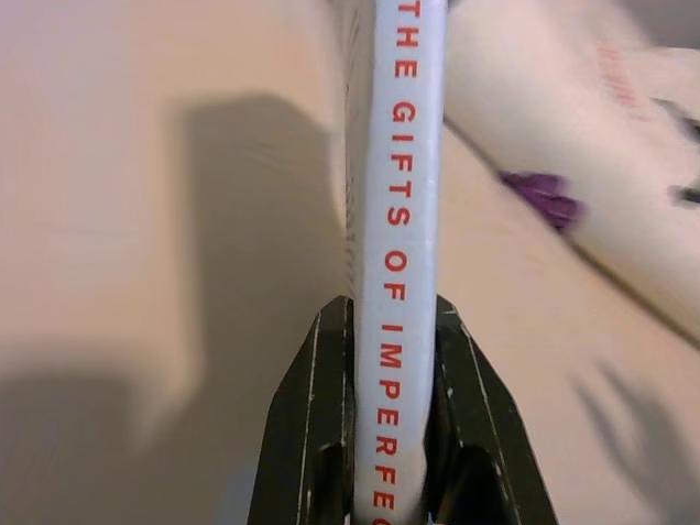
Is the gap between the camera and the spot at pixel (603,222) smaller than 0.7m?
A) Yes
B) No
A
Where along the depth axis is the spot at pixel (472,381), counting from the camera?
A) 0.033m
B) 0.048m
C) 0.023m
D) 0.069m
D
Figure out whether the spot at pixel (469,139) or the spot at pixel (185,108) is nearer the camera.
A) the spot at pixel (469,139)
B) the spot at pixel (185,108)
B
